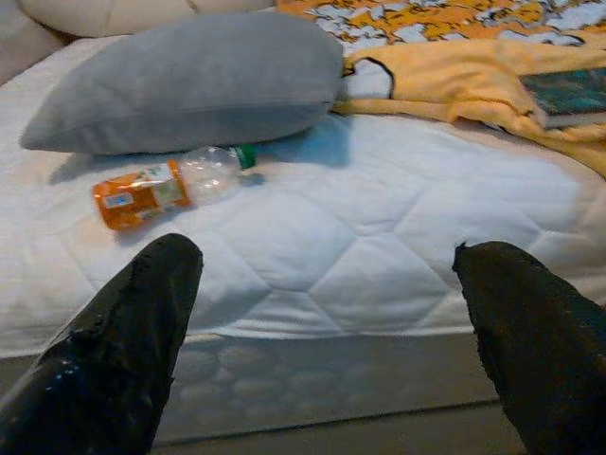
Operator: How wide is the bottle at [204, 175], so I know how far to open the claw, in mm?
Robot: About 51 mm
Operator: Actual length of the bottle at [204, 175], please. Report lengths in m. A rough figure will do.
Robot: About 0.17 m
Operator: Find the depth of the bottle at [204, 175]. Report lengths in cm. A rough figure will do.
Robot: About 44 cm
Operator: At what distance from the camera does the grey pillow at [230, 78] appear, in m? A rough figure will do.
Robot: About 0.42 m
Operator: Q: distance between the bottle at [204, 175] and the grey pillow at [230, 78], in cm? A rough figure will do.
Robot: About 11 cm
